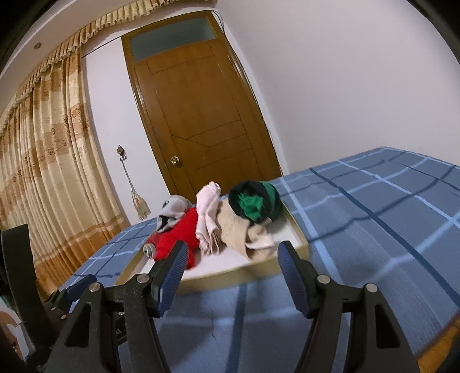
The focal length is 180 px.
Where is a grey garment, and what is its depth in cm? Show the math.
Location: (176, 205)
Edge pixels: (156, 228), (184, 197)
Size in the image = √((184 − 156)² + (228 − 197)²) = 42 px
True size ≈ 8.8 cm
Distance from the camera = focal length × true size / size in the image = 180 × 8.8 / 42 = 37.7 cm
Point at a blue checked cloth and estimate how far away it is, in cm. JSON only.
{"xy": [377, 215], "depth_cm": 20.0}
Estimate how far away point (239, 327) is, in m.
0.140
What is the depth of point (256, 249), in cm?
22.4
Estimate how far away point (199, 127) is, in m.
1.256
